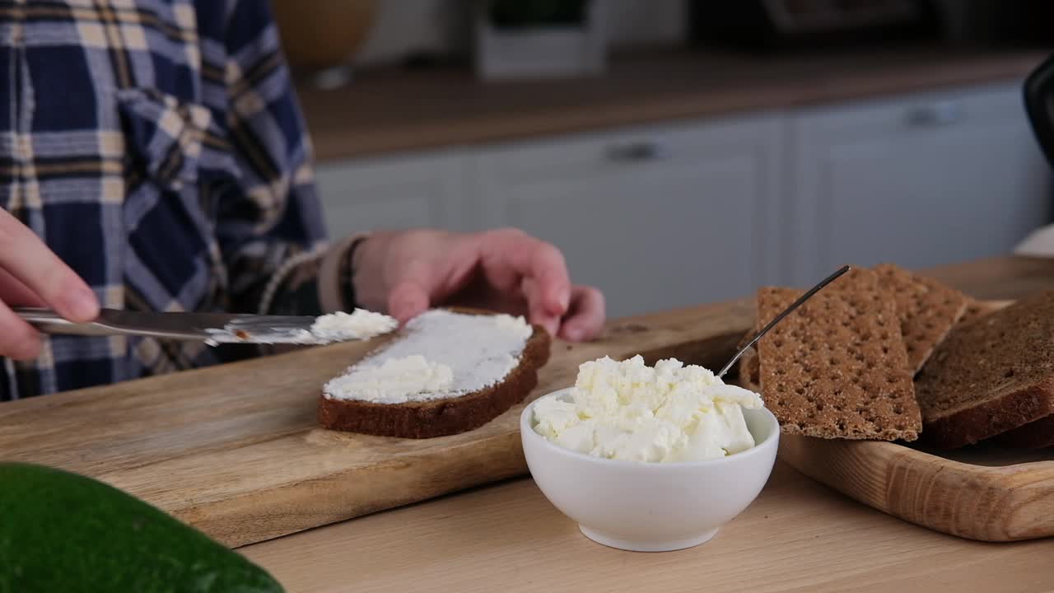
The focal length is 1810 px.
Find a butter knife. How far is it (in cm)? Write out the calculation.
Location: (180, 326)
Edges: (16, 314), (329, 342)
Apparent size = sqrt((329 - 16)^2 + (342 - 314)^2) = 314 px
Real size: about 14.1 cm
Distance from the camera = focal length * real size / apparent size = 1810 * 14.1 / 314 = 81.3 cm
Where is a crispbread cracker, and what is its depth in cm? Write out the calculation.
Location: (838, 363)
Edges: (787, 289), (891, 439)
Apparent size = sqrt((891 - 787)^2 + (439 - 289)^2) = 183 px
Real size: about 8.0 cm
Distance from the camera = focal length * real size / apparent size = 1810 * 8.0 / 183 = 79.1 cm
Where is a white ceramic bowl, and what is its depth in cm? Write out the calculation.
Location: (650, 488)
Edges: (538, 487), (764, 484)
Apparent size = sqrt((764 - 538)^2 + (487 - 484)^2) = 226 px
Real size: about 8.8 cm
Distance from the camera = focal length * real size / apparent size = 1810 * 8.8 / 226 = 70.5 cm
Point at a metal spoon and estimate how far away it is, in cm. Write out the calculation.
Location: (783, 315)
Edges: (718, 372), (847, 266)
Apparent size = sqrt((847 - 718)^2 + (372 - 266)^2) = 167 px
Real size: about 7.5 cm
Distance from the camera = focal length * real size / apparent size = 1810 * 7.5 / 167 = 81.3 cm
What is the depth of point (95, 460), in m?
0.790
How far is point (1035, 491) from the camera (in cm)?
72.0
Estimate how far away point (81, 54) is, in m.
1.031
